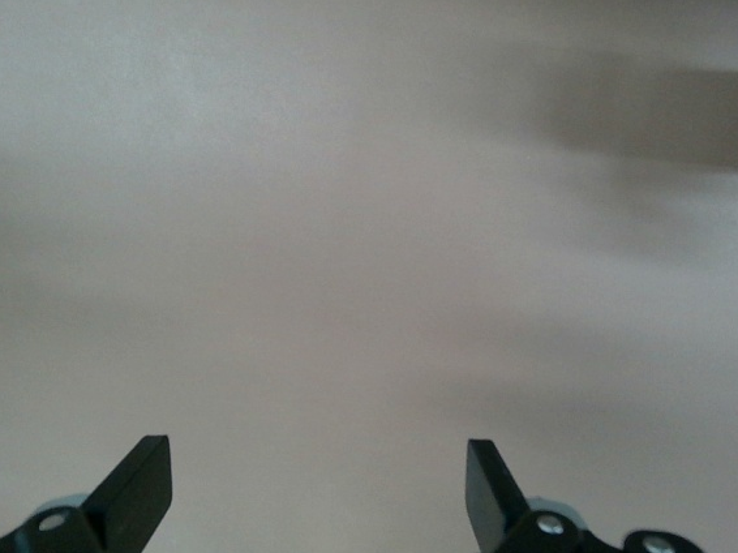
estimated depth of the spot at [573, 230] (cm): 53.4
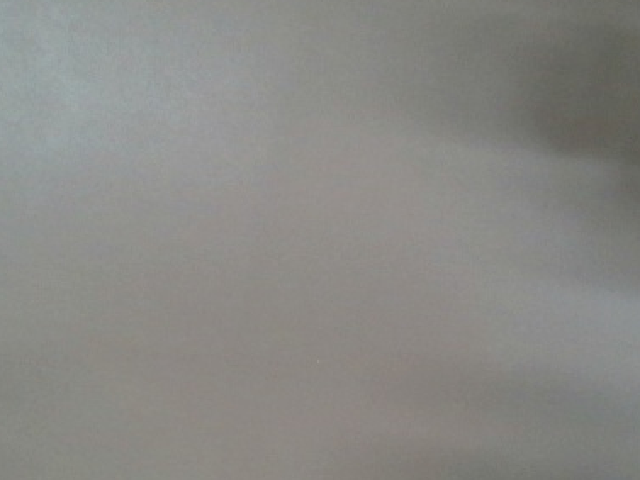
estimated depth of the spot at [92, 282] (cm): 54.7
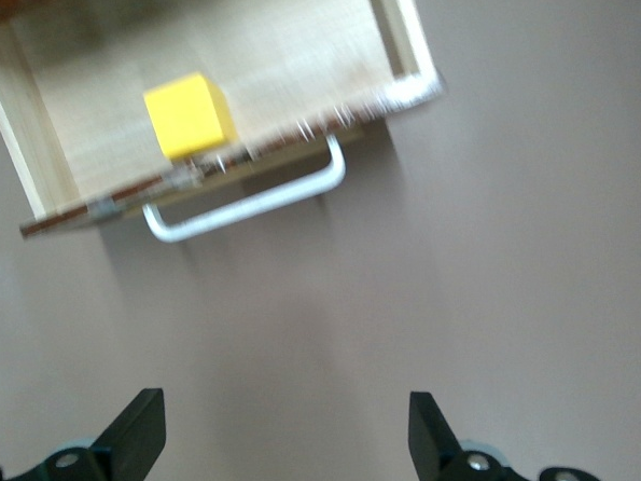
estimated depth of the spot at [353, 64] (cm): 34.5
